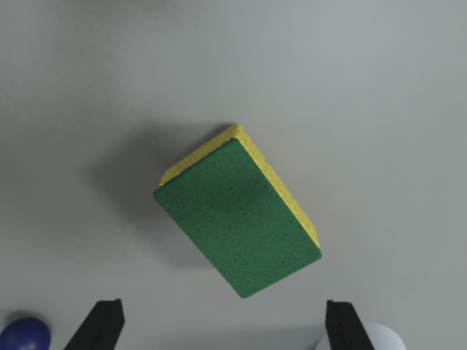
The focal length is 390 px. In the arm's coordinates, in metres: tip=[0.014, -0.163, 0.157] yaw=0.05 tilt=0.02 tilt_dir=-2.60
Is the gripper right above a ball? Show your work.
Ball: pixel (24, 343)
Going straight down, the gripper lands at: (238, 180)
Gap right in the image ≈ -0.170 m
Gap up in the image ≈ -0.142 m
Image right, in the arm's axes = (cos(yaw), sin(yaw)) = (cos(0.05), sin(0.05)) = (0.999, 0.050)
Image up, in the arm's axes = (-sin(yaw), cos(yaw)) = (-0.050, 0.999)
Move = gap right × image right + gap up × image up = -0.170 × (0.999, 0.050) + (-0.142) × (-0.050, 0.999) = (-0.163, -0.150) m
New position = tip + move = (0.014, -0.163) + (-0.163, -0.150) = (-0.149, -0.313) m
Length of the move = √((-0.163)² + (-0.150)²) = 0.222 m
Lined up (within 0.02 m)? 0.222 ≥ 0.02, so no
